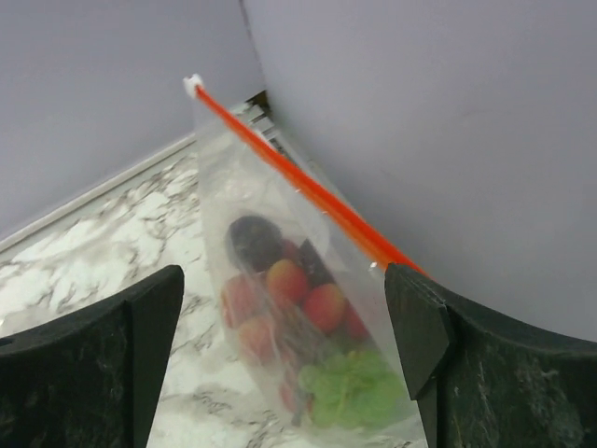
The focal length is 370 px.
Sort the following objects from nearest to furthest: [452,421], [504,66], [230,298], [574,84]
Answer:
[452,421], [574,84], [504,66], [230,298]

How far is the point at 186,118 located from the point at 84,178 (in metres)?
0.154

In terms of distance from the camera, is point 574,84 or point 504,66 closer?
point 574,84

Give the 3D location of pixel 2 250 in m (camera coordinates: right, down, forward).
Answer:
(-0.371, 0.031, 0.452)

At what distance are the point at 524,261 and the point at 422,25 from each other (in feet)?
0.543

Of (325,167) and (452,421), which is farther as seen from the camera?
(325,167)

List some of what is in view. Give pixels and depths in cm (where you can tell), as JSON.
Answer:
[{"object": "zip-top bag", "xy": [238, 168]}, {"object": "orange zip strip", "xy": [308, 187], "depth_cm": 19.5}]

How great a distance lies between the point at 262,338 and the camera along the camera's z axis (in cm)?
30.1

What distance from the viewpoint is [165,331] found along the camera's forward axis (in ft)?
0.418

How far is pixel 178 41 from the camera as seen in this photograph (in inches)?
16.36

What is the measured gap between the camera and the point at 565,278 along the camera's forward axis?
22.1cm

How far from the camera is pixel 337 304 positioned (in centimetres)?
28.5

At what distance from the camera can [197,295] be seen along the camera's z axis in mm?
396

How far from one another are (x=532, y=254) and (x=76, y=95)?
17.82 inches

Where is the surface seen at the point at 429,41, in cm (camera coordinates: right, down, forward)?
(7.6, -10.8, 21.4)

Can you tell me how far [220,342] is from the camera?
0.371m

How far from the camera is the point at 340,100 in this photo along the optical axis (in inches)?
13.72
